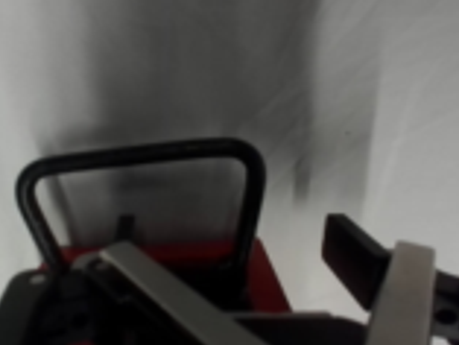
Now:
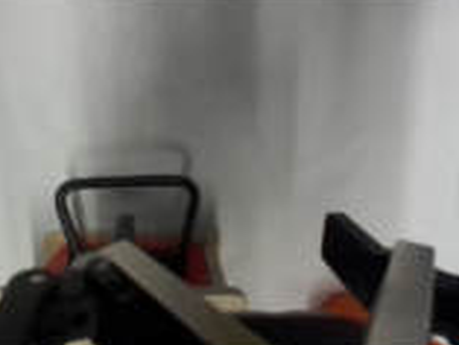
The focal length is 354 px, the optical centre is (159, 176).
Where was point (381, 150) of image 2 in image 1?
out of view
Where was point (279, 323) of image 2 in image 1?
on the gripper
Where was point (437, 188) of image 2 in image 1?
out of view
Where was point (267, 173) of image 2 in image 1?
hidden
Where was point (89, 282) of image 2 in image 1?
on the gripper
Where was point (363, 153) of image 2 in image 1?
out of view
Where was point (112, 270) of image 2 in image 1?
on the gripper
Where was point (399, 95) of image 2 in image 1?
out of view
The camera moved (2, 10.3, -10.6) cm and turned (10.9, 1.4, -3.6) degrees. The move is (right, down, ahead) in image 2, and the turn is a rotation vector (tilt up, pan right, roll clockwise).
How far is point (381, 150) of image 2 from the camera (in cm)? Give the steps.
Match in image 1: out of view, so can't triangulate
Depth by eye ≈ 29.6 cm
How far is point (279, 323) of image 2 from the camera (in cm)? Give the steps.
Match in image 1: it moves with the camera, so can't triangulate
Depth by eye ≈ 8.5 cm
